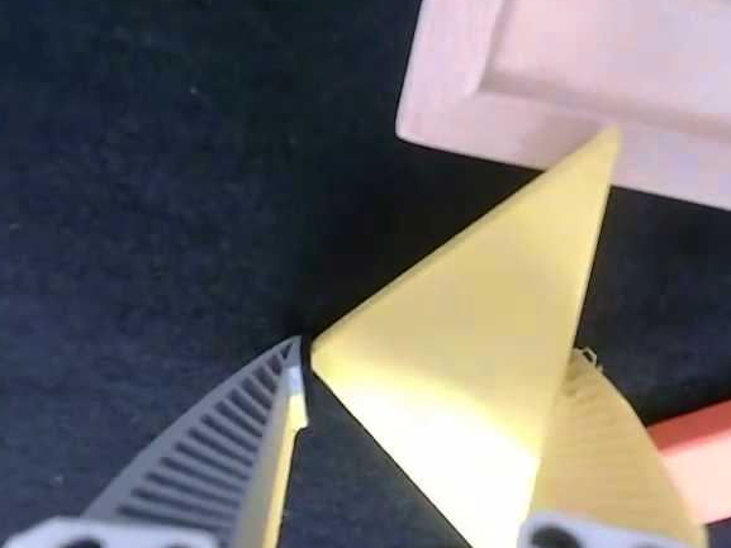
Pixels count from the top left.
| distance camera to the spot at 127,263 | 126mm |
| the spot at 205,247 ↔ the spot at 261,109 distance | 33mm |
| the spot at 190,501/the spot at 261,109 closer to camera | the spot at 190,501 |
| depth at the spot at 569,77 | 107mm |
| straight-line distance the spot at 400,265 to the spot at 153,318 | 58mm |
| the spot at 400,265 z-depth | 128mm |
